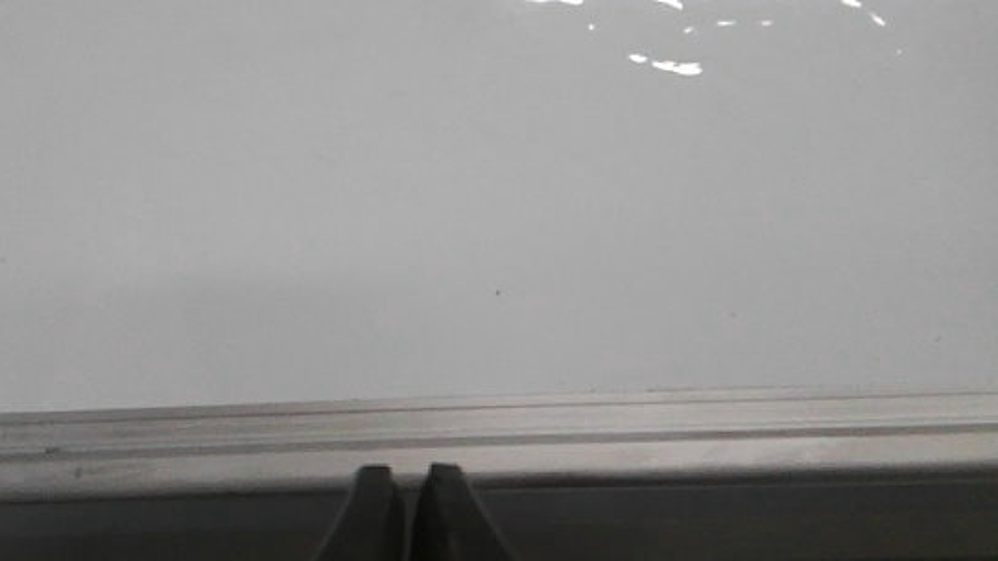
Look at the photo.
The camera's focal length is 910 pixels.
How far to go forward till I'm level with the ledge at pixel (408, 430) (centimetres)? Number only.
8.1
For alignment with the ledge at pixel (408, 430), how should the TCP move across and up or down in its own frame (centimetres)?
right: 0.1 / down: 3.3
